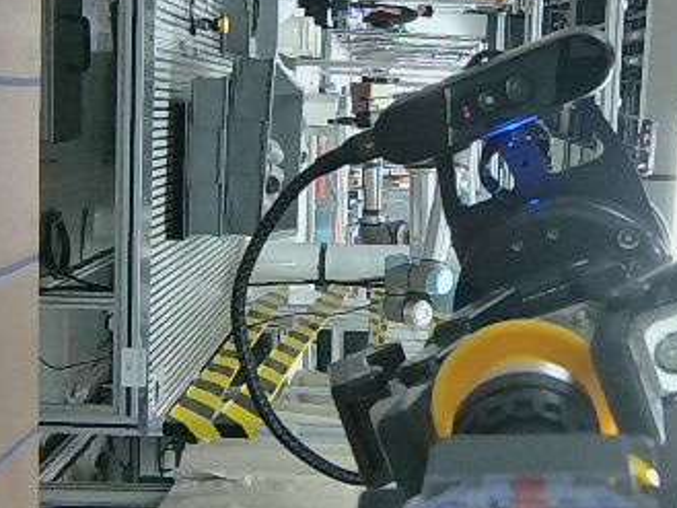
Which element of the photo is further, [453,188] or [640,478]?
[453,188]

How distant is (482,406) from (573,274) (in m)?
0.10

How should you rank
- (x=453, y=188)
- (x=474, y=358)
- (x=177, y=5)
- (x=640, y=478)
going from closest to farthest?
(x=640, y=478) < (x=474, y=358) < (x=453, y=188) < (x=177, y=5)

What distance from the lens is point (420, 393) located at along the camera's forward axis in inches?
8.14

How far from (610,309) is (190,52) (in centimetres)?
196.4

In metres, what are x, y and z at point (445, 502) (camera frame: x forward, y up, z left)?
(0.142, -0.037, -0.016)

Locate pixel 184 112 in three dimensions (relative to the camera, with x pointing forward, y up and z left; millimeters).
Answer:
(2028, 298, 320)

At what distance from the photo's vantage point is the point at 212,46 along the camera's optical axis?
224.4 cm

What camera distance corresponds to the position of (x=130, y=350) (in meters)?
1.86

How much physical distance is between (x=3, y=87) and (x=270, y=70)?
0.91m

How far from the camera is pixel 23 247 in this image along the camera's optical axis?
1311 mm

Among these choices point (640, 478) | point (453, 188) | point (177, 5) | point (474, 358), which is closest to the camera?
point (640, 478)

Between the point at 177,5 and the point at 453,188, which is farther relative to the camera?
the point at 177,5

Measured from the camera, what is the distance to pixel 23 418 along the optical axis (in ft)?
4.41

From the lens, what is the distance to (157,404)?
1.94 m

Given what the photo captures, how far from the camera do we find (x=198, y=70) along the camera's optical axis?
2.14 meters

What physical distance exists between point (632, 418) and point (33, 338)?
1.27 metres

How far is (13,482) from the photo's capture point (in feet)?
4.32

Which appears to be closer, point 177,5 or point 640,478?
point 640,478

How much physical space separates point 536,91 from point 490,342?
0.494 feet

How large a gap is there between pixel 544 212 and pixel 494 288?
30mm

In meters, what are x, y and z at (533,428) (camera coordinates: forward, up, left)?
(0.173, -0.032, -0.036)

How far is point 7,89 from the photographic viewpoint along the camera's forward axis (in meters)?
1.23
